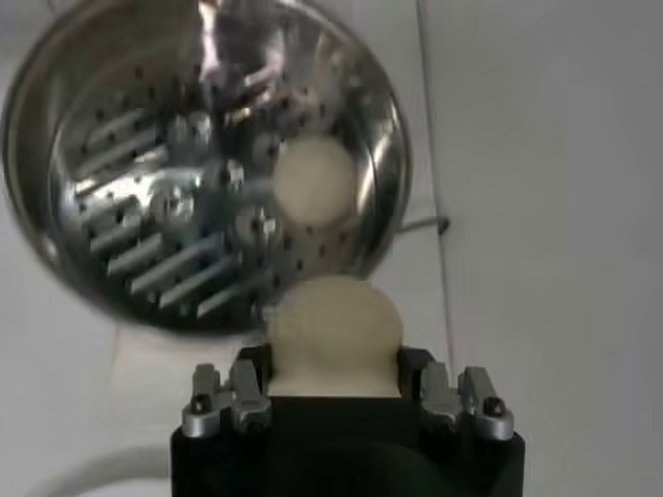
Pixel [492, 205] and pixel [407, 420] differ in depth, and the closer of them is pixel [407, 420].
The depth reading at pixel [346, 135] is 39.8 cm.
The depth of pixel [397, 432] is 14.9 cm.
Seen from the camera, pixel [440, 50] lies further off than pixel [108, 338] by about 12.4 cm.
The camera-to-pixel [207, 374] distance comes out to 17.3 cm.
